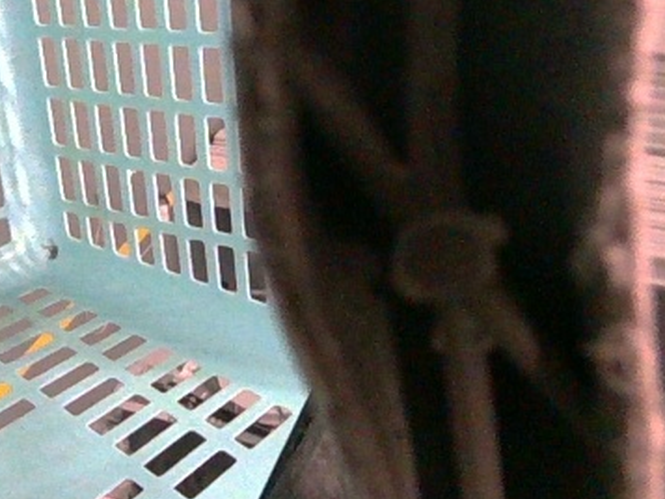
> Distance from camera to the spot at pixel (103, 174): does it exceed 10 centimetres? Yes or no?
Yes.
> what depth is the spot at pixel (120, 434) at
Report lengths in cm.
About 26.9 centimetres.
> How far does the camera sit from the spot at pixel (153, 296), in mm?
About 321 millimetres.
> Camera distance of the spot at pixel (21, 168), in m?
About 0.334 metres.
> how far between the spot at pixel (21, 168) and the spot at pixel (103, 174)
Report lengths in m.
About 0.046 metres.
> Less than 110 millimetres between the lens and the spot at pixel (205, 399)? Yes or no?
No.
